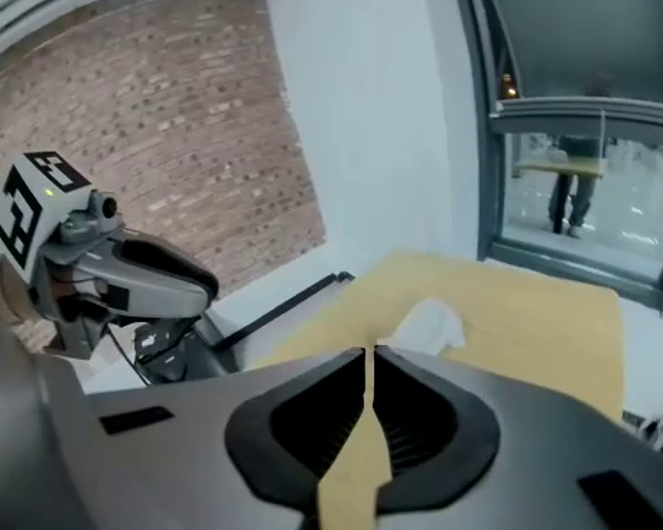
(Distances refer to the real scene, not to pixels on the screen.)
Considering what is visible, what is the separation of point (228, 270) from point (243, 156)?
768 mm

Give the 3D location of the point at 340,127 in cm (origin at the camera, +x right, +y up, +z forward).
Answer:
(2.7, 70.7, 100.3)

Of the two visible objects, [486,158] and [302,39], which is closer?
[486,158]

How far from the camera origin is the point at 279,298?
1750 millimetres

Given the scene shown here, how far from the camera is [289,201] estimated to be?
154.8cm

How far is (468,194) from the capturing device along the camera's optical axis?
74.1cm

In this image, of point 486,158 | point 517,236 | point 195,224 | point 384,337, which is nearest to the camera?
point 384,337

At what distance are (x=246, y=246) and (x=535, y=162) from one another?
2095 mm

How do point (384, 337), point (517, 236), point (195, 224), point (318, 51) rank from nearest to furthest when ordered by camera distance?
point (384, 337)
point (318, 51)
point (517, 236)
point (195, 224)

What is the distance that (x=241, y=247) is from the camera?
1.493 m

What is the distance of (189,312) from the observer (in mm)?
155

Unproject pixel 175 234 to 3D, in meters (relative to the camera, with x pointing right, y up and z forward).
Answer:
(-0.976, 0.165, 1.246)

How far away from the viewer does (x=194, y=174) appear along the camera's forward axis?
1186 mm

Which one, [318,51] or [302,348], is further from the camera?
[318,51]

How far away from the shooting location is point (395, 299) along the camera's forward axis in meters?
0.490

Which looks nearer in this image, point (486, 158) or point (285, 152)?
point (486, 158)

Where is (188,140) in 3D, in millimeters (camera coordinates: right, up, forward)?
(-881, 705, 1097)

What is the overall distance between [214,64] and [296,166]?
878mm

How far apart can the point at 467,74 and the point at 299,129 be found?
3.690 feet

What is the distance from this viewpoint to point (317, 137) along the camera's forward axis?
1.223 m

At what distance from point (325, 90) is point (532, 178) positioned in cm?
164.3

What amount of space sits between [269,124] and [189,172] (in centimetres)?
59.1

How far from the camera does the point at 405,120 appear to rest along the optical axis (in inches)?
26.52
